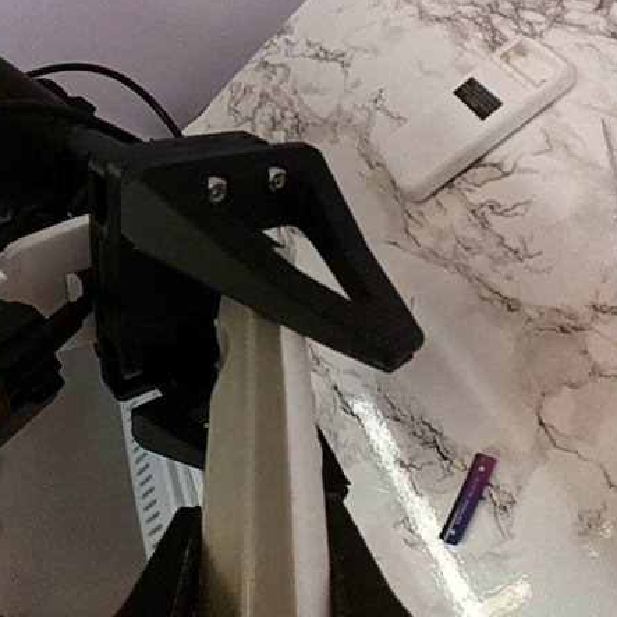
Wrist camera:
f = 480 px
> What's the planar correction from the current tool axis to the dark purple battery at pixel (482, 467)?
The sideways and vertical offset from the gripper's axis to the dark purple battery at pixel (482, 467) is 10.3 cm right and 6.8 cm down.
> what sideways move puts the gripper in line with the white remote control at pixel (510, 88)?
For the white remote control at pixel (510, 88): 15.4 cm right.
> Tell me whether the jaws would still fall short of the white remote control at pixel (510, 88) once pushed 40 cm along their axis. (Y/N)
N
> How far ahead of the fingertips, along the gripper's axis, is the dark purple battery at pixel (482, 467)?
6.6 cm from the fingertips.
